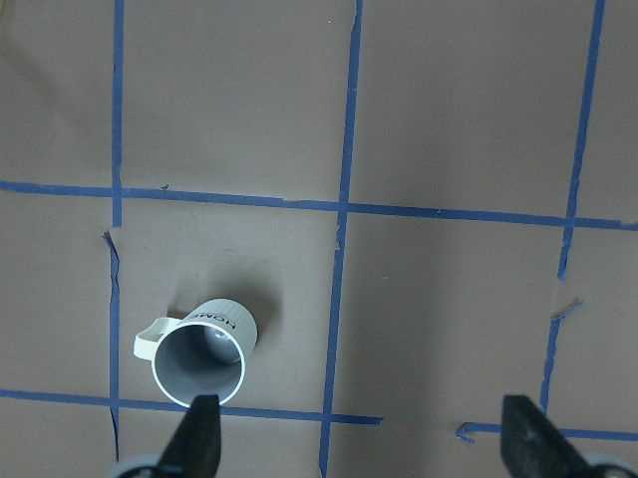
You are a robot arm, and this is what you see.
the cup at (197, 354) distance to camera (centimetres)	50
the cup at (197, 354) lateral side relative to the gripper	left
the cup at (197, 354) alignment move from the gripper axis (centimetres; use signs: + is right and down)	-15, 10
